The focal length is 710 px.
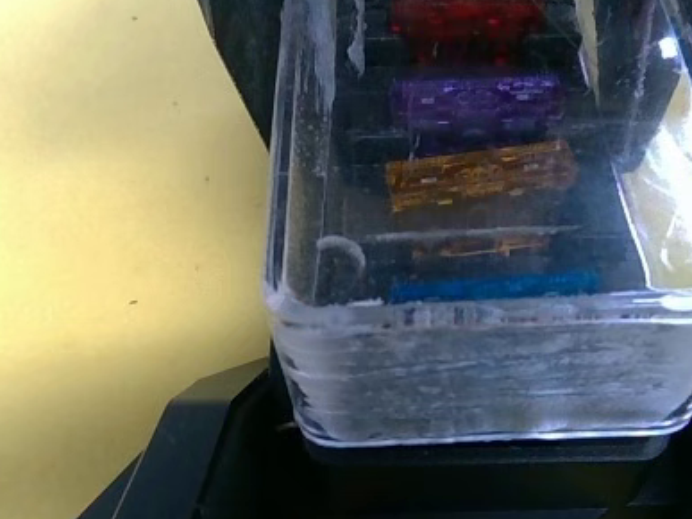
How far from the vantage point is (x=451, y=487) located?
71 mm

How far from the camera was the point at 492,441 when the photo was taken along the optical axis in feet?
0.218

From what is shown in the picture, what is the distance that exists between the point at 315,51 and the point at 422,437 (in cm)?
4.4

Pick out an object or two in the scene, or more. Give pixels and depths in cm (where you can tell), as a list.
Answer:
- clear cover [512, 280]
- fuse box [494, 369]: 5.8 cm

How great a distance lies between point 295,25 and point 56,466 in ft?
0.217

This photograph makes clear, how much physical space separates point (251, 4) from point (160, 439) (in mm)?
51

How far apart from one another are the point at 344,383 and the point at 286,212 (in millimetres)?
16

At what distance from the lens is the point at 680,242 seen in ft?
0.192

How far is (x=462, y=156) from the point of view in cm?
7.6

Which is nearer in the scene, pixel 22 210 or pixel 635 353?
pixel 635 353

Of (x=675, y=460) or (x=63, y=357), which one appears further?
(x=63, y=357)

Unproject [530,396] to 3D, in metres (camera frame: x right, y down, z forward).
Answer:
(0.016, 0.012, 0.061)

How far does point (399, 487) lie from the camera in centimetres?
7.2

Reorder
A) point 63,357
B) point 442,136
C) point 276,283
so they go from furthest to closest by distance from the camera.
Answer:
point 63,357
point 442,136
point 276,283

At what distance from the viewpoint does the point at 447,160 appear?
7.5 centimetres

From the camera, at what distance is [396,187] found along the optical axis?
0.074m

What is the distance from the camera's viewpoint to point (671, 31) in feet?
0.253

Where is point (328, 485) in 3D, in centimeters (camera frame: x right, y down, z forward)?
(-0.2, 2.4, 7.3)
